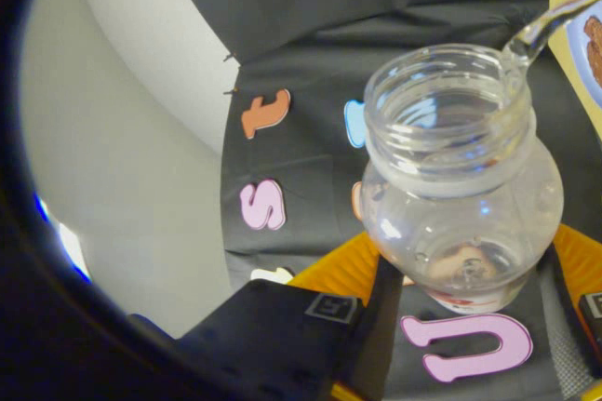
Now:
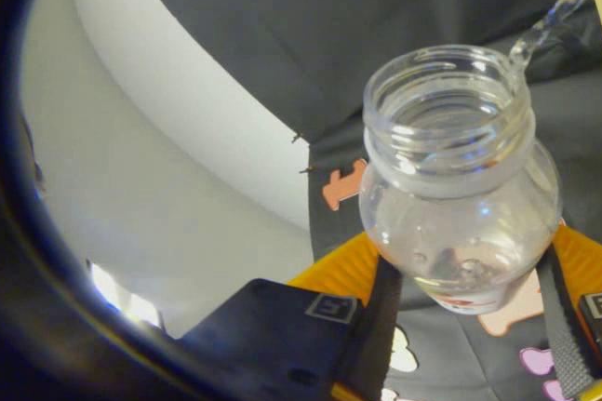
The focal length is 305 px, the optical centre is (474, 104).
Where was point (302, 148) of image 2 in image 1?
[232, 68]
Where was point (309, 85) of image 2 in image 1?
[253, 10]
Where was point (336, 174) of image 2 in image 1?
[258, 101]
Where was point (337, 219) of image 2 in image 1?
[249, 148]
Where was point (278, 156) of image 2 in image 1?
[208, 76]
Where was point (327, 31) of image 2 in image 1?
out of view
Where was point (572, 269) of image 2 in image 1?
on the gripper
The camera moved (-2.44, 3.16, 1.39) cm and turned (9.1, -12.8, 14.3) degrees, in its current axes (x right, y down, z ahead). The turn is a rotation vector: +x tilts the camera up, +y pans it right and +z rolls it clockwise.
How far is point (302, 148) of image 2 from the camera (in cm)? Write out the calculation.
Same point in image 1: (232, 68)
Lens distortion: too large to triangulate
Depth ≈ 179.7 cm
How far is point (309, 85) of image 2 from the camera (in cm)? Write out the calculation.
Same point in image 1: (253, 10)
Lens distortion: too large to triangulate
Depth ≈ 119.8 cm
